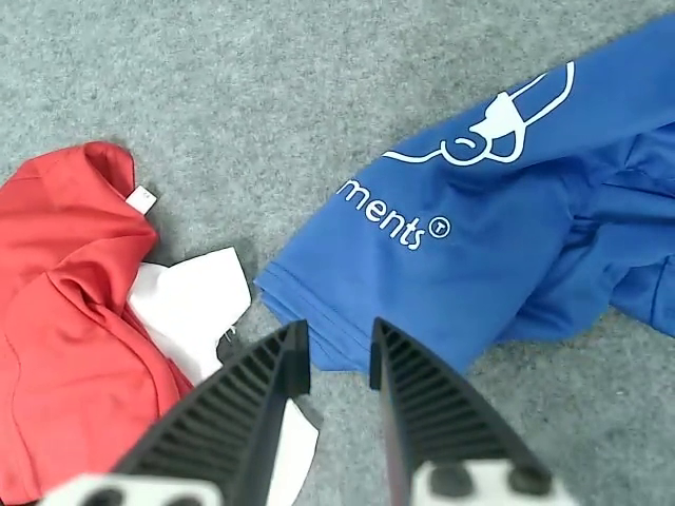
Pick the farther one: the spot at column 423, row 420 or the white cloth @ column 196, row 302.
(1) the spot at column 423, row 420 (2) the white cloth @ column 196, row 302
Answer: 2
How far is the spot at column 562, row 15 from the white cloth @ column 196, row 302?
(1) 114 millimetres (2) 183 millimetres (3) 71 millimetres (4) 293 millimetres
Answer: 4
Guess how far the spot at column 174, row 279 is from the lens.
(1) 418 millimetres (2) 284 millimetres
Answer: 2
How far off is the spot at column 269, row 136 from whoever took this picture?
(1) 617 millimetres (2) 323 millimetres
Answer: 2
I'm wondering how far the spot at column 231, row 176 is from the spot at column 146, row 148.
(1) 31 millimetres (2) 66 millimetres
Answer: 2
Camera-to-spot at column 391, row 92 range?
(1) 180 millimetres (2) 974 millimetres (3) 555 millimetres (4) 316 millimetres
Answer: 4
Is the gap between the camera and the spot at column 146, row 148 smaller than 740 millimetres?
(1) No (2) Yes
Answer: 2
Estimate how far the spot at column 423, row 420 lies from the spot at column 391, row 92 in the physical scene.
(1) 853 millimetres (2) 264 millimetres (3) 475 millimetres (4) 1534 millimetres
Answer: 2
